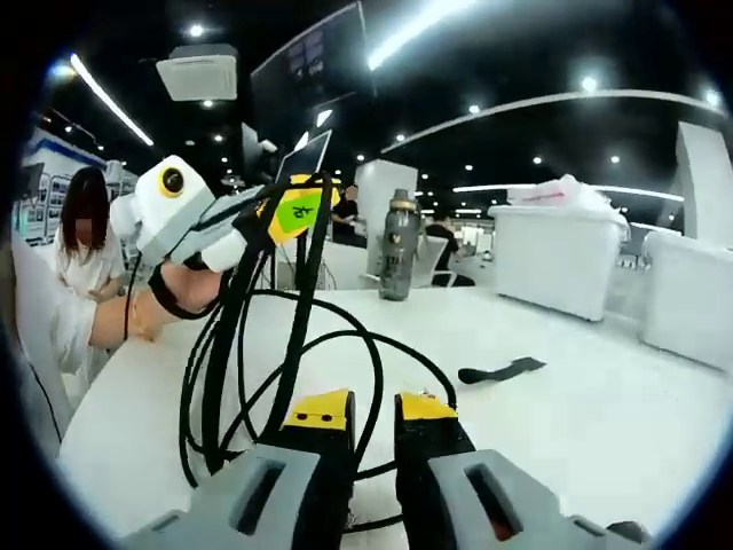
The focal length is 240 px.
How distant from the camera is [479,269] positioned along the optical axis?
253.9cm

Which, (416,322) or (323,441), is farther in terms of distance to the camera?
(416,322)

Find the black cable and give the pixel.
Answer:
[246,345]

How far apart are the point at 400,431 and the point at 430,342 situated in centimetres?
25.1

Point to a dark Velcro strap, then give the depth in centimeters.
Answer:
[502,370], 23.4 centimeters

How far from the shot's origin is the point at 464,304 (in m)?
0.545

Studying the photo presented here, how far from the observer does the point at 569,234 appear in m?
0.456

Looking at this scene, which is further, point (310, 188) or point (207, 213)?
point (207, 213)

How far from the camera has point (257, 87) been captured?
66.7 cm

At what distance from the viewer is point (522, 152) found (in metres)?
3.306

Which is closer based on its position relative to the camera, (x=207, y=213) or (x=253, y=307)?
(x=207, y=213)

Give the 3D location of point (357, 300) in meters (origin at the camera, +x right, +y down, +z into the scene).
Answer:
(-0.043, 0.052, 0.500)

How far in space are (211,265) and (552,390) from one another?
1.067 feet

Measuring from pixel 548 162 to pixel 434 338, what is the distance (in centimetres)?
465.7

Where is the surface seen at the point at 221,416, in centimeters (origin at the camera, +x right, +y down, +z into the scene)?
(-11.5, 10.3, 12.7)

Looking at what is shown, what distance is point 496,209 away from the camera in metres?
0.654

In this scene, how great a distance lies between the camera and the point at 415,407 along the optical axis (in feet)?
0.292

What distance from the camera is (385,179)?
15.816 ft

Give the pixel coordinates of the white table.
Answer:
(643,424)

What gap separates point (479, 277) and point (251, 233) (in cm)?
268.6
